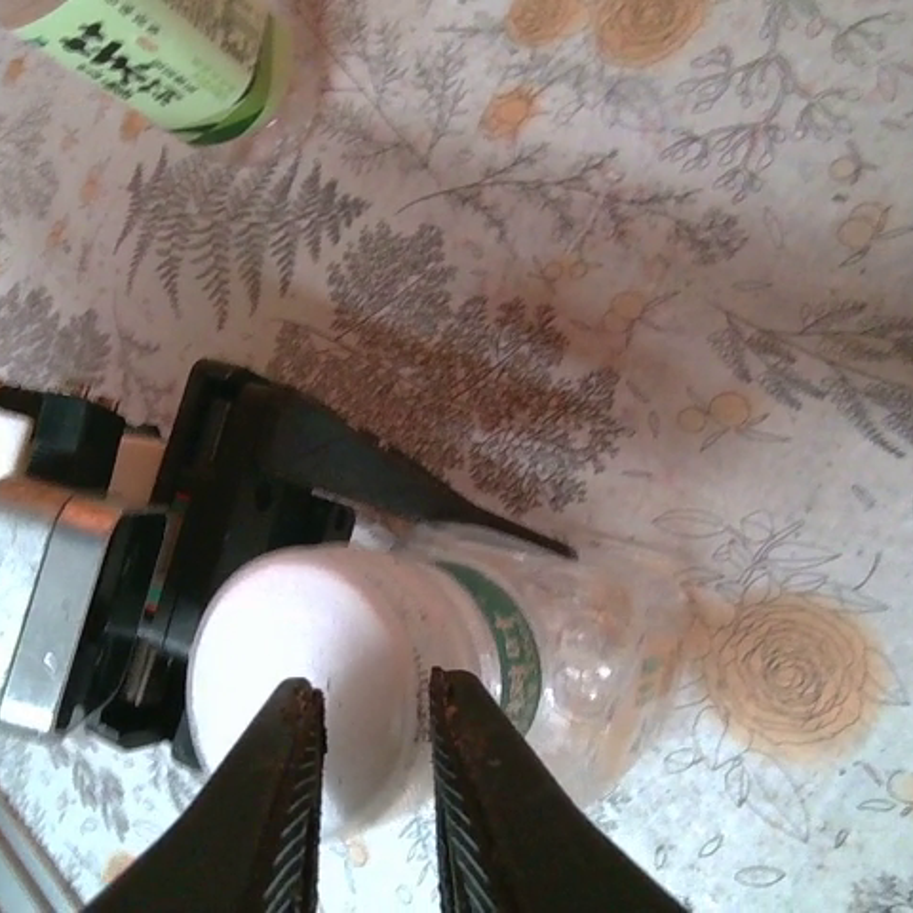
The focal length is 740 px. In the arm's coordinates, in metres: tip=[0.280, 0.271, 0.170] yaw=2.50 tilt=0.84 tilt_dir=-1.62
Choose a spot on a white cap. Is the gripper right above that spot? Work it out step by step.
White cap: pixel (250, 666)
Where the gripper would land: (377, 711)
Offset right in the image: about -0.018 m
Offset up in the image: about 0.005 m
Image right, in the arm's axes = (cos(yaw), sin(yaw)) = (cos(2.50), sin(2.50)) = (-0.801, 0.598)
Image up, in the arm's axes = (-sin(yaw), cos(yaw)) = (-0.598, -0.801)
Move = offset right * image right + offset up * image up = -0.018 * (-0.801, 0.598) + 0.005 * (-0.598, -0.801) = (0.011, -0.015) m
Goal = tip + move = (0.280, 0.271) + (0.011, -0.015) = (0.291, 0.256) m
Distance to move = sqrt(0.011^2 + (-0.015)^2) = 0.019 m
Lined up (within 0.02 m)? 0.019 < 0.02, so yes
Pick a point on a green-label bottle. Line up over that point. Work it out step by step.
Green-label bottle: pixel (160, 48)
Where the gripper would land: (377, 711)
Offset right in the image: about -0.126 m
Offset up in the image: about 0.207 m
Image right, in the arm's axes = (cos(yaw), sin(yaw)) = (cos(2.50), sin(2.50)) = (-0.801, 0.598)
Image up, in the arm's axes = (-sin(yaw), cos(yaw)) = (-0.598, -0.801)
Move = offset right * image right + offset up * image up = -0.126 * (-0.801, 0.598) + 0.207 * (-0.598, -0.801) = (-0.023, -0.241) m
Goal = tip + move = (0.280, 0.271) + (-0.023, -0.241) = (0.257, 0.030) m
Distance to move = sqrt((-0.023)^2 + (-0.241)^2) = 0.242 m
Already lined up (within 0.02 m)? 0.242 >= 0.02, so no
